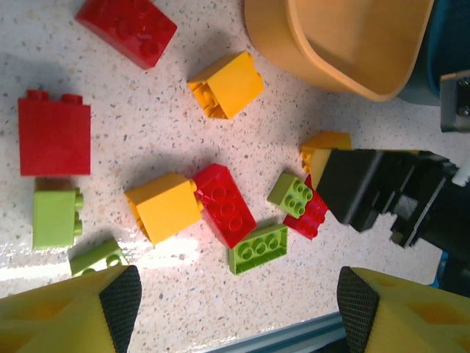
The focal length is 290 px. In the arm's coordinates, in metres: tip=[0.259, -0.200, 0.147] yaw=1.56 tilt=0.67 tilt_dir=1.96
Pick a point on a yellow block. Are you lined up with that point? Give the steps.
Yellow block: at (163, 208)
Spot straight below the gripper: (135, 197)
Offset right in the picture ≈ 0.014 m
Offset up in the picture ≈ -0.008 m
Picture right, in the arm's axes = (cos(yaw), sin(yaw)) = (cos(1.56), sin(1.56)) = (0.011, 1.000)
Picture up, in the arm's axes = (-sin(yaw), cos(yaw)) = (-1.000, 0.011)
Move = offset right * picture right + offset up * picture up = 0.014 * (0.011, 1.000) + (-0.008) * (-1.000, 0.011) = (0.008, 0.014) m
Goal = tip + move = (0.259, -0.200) + (0.008, 0.014) = (0.267, -0.186) m
Length of the move = sqrt(0.008^2 + 0.014^2) = 0.016 m
Lined up (within 0.02 m)? 0.016 < 0.02, so yes
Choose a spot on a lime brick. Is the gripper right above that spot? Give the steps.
Lime brick: at (258, 248)
Spot straight below the gripper: (135, 197)
Offset right in the picture ≈ 0.116 m
Offset up in the picture ≈ -0.075 m
Picture right, in the arm's axes = (cos(yaw), sin(yaw)) = (cos(1.56), sin(1.56)) = (0.011, 1.000)
Picture up, in the arm's axes = (-sin(yaw), cos(yaw)) = (-1.000, 0.011)
Move = offset right * picture right + offset up * picture up = 0.116 * (0.011, 1.000) + (-0.075) * (-1.000, 0.011) = (0.076, 0.115) m
Goal = tip + move = (0.259, -0.200) + (0.076, 0.115) = (0.335, -0.085) m
Length of the move = sqrt(0.076^2 + 0.115^2) = 0.138 m
Lined up (within 0.02 m)? 0.138 >= 0.02, so no
